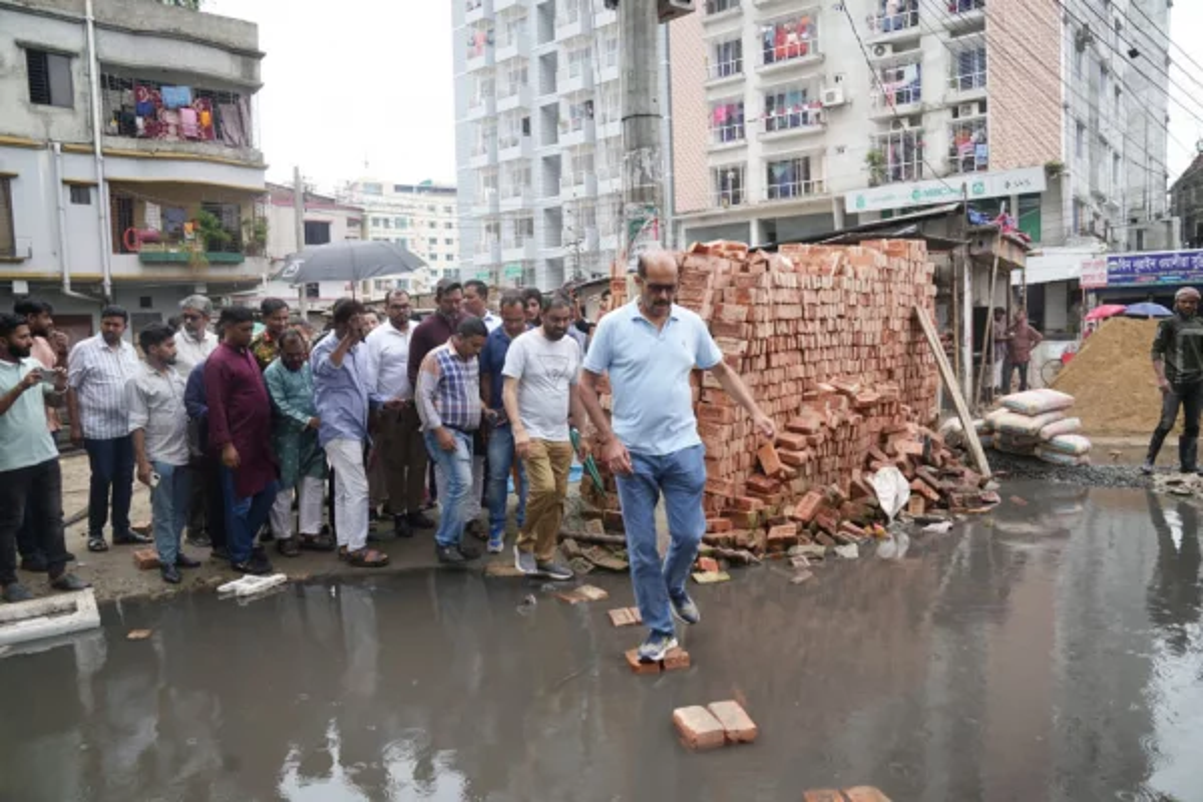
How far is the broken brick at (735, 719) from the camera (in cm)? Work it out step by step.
Edges: (722, 700), (747, 743)
True size ≈ 20.0 cm
Size in pixels = √((747 - 722)² + (743 - 700)²) = 50 px
Focal length ≈ 880 px
Distance = focal length · true size / size in pixels = 880 · 20.0 / 50 = 352.0 cm
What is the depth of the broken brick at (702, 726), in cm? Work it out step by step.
Edges: (675, 726), (723, 726)
True size ≈ 19.1 cm
Size in pixels = 723 - 675 = 48 px
Distance = focal length · true size / size in pixels = 880 · 19.1 / 48 = 350.2 cm
